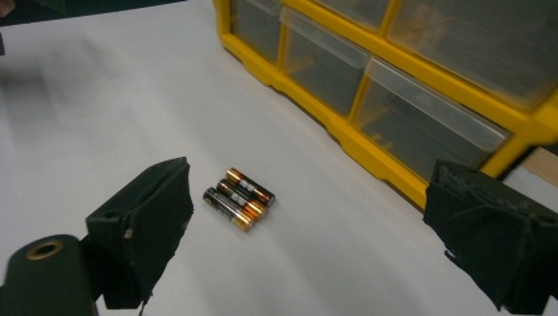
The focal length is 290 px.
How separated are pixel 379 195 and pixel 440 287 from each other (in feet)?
0.30

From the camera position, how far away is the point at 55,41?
0.41 meters

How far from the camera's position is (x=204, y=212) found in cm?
24.8

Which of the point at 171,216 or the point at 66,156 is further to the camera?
the point at 66,156

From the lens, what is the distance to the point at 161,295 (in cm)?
20.1

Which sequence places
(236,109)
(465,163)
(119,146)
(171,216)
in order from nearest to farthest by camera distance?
(171,216)
(465,163)
(119,146)
(236,109)

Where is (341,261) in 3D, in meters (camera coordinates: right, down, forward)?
(0.051, 0.083, 0.230)

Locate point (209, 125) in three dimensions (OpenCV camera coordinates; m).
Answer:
(-0.077, -0.036, 0.323)

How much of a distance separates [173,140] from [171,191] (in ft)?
0.79

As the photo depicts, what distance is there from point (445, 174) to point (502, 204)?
0.061 ft

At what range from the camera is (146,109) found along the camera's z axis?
13.03 inches

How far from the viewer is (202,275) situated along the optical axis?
8.35 inches

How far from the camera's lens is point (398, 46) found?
0.23 m

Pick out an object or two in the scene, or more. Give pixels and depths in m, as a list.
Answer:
- batteries (238,196): 0.246 m

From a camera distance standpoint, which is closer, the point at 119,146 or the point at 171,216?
the point at 171,216

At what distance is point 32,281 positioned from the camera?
0.169 feet

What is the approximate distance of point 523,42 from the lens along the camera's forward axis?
0.17 metres

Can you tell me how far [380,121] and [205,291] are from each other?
0.21 meters
